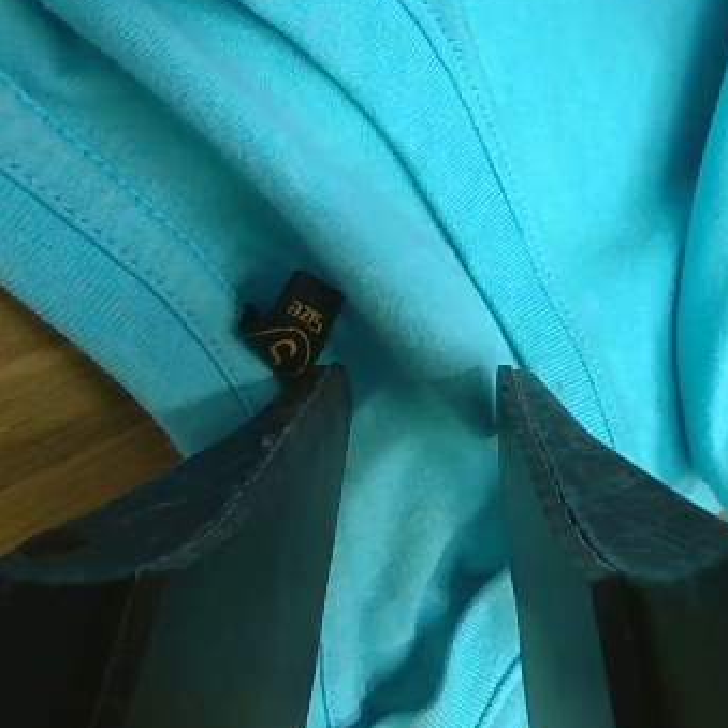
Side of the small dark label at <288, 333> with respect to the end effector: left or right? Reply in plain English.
In this image, the small dark label at <288, 333> sits on the gripper's left.
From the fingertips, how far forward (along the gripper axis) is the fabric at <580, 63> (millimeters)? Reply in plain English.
In the pointing direction, the distance still to close between the jaws and the fabric at <580, 63> is 62 millimeters.
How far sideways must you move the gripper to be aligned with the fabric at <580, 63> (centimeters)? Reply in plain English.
Lining my fingers up with the fabric at <580, 63> takes a sideways move of 3.3 centimeters right.
